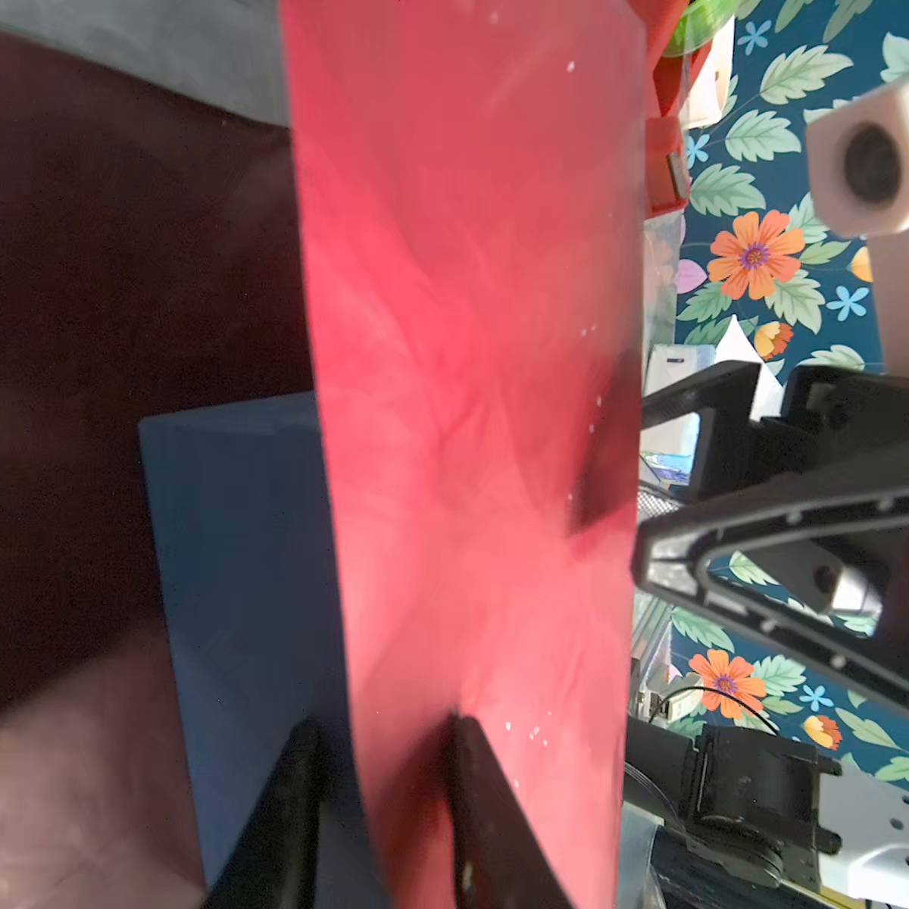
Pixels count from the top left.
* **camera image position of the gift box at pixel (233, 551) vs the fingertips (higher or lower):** higher
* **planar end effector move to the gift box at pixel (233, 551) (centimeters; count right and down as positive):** [-2.9, -3.0]
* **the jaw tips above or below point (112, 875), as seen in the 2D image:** above
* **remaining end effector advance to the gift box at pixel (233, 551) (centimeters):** 1.7
